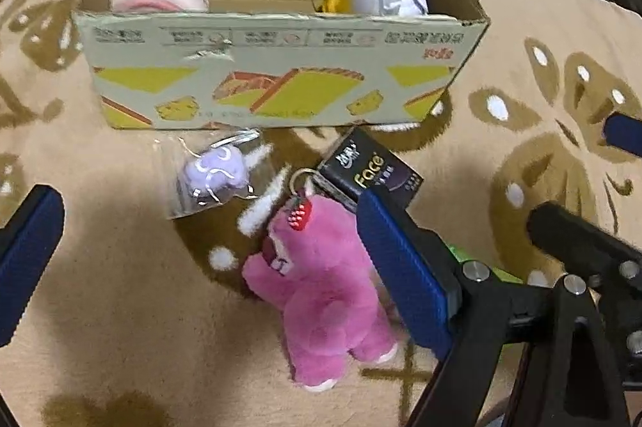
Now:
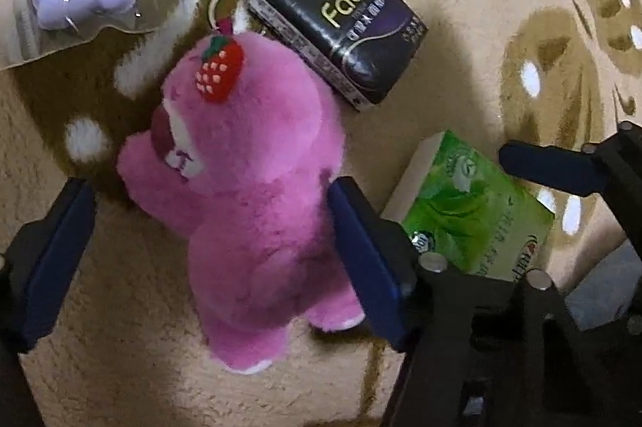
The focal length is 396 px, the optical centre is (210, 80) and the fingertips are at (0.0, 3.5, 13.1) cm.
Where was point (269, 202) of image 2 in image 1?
[328, 280]
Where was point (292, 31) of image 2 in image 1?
[338, 192]
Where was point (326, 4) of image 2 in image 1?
[357, 175]
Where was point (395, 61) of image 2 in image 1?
[402, 201]
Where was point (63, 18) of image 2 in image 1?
[206, 190]
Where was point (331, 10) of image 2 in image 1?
[360, 178]
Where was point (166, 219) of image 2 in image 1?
[270, 299]
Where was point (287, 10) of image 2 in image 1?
[335, 181]
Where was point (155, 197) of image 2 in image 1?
[264, 286]
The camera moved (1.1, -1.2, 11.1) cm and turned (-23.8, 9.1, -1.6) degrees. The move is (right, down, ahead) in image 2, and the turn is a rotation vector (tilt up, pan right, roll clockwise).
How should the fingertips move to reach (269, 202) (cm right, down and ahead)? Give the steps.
In image 1: (328, 280)
Lens distortion: too large to triangulate
Depth by eye ~ 10.3 cm
Right of the camera = (x - centre x) * depth / focal length = (269 - 210) * 10.3 / 396 = 1.5 cm
Down from the camera = (y - centre y) * depth / focal length = (202 - 80) * 10.3 / 396 = 3.2 cm
Offset = (right, down, depth) - fingertips = (1.5, 3.2, 10.3) - (0.0, 3.5, 13.1) = (1.5, -0.3, -2.8) cm
Would the fingertips close on that exact spot? maybe
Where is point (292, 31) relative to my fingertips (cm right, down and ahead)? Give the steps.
In image 1: (338, 192)
Lens distortion: too large to triangulate
Depth by eye ~ 14.5 cm
Right of the camera = (x - centre x) * depth / focal length = (292 - 210) * 14.5 / 396 = 3.0 cm
Down from the camera = (y - centre y) * depth / focal length = (31 - 80) * 14.5 / 396 = -1.8 cm
Offset = (right, down, depth) - fingertips = (3.0, -1.8, 14.5) - (0.0, 3.5, 13.1) = (3.0, -5.3, 1.4) cm
Would the fingertips close on that exact spot? no
